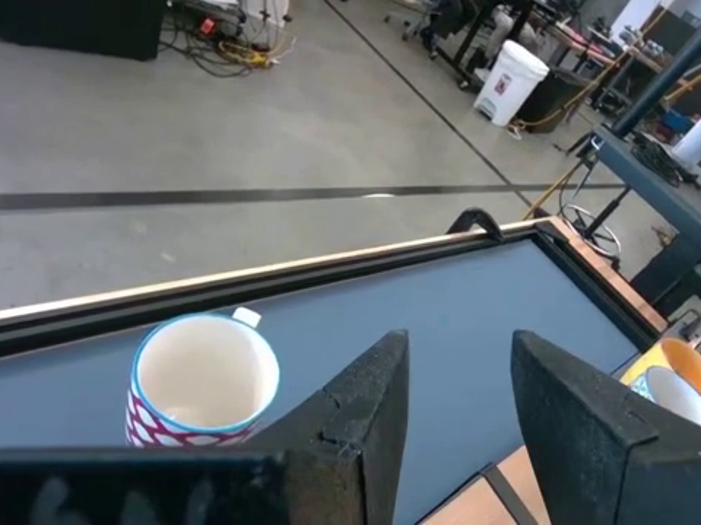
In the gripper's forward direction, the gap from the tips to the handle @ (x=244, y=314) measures 20.0 centimetres.
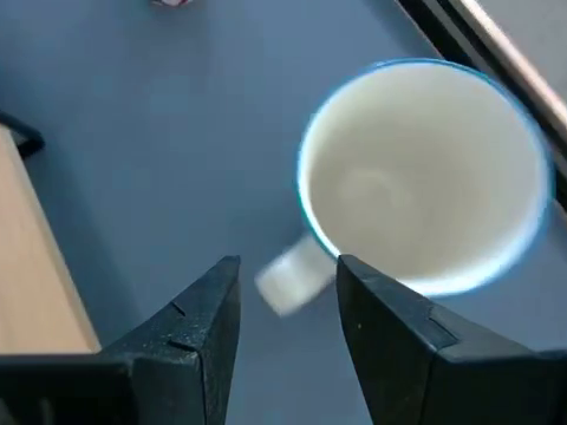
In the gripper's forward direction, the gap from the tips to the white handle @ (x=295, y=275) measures 5.0 centimetres.
